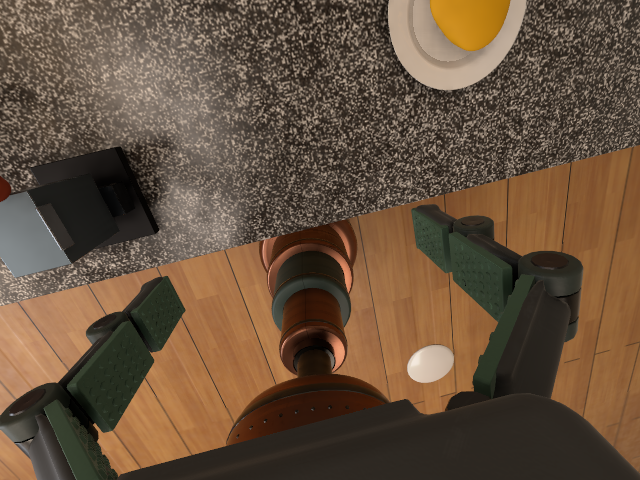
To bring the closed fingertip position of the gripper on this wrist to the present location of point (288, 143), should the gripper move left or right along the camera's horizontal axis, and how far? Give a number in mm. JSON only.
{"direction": "left", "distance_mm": 54}

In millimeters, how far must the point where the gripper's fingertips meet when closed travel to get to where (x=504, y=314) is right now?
111

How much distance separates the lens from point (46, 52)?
54.2cm

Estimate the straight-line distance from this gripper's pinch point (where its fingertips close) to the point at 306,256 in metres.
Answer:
1.028

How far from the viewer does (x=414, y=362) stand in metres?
2.165

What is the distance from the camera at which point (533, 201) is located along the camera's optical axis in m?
1.821

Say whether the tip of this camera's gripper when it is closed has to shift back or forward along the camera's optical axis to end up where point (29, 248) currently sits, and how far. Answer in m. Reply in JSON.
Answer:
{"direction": "forward", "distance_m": 0.280}

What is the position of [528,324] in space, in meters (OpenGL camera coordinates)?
(0.052, -0.021, -0.075)

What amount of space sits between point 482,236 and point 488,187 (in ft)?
6.227

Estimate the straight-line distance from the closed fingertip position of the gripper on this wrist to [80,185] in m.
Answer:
0.553

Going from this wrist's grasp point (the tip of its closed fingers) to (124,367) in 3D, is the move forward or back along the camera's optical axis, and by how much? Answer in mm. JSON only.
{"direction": "back", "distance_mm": 50}

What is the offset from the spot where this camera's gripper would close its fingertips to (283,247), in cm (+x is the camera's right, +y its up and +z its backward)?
(-13.8, -2.0, -108.2)

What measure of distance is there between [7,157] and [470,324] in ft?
7.880

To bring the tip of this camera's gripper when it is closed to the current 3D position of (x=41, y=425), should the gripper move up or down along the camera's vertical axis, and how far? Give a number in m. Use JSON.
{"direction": "down", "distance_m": 0.041}

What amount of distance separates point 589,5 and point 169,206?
991 mm

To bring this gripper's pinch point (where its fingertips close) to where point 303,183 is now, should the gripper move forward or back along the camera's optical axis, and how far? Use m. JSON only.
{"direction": "forward", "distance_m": 0.517}

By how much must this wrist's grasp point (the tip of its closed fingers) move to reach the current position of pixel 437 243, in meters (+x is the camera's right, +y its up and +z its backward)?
(0.069, 0.010, 0.030)

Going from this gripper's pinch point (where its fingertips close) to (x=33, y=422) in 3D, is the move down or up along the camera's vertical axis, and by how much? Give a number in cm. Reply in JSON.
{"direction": "down", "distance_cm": 4.3}

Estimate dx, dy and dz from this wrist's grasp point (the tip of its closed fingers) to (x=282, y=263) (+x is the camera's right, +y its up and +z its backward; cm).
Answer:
(-14.3, -8.7, -108.2)

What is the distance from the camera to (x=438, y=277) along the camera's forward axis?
76.38 inches
